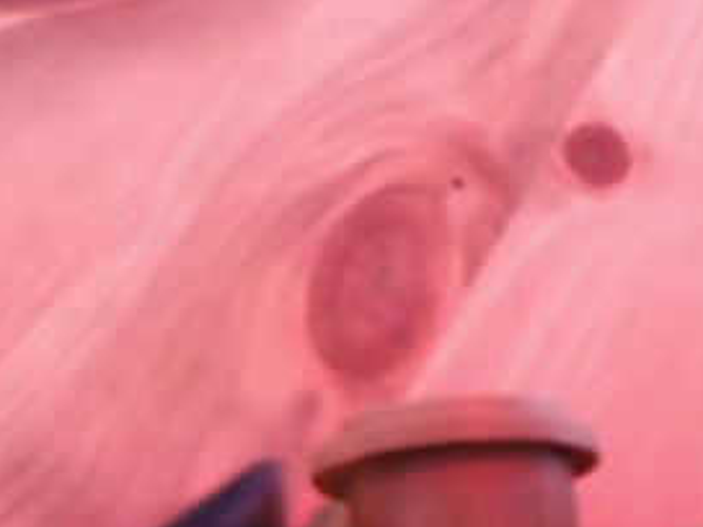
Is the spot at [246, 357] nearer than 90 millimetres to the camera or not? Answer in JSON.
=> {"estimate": false}
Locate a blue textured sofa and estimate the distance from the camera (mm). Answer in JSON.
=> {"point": null, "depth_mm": null}
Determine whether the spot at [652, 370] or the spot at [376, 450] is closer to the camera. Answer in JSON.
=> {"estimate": "spot at [376, 450]"}
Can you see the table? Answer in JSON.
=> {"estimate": true}
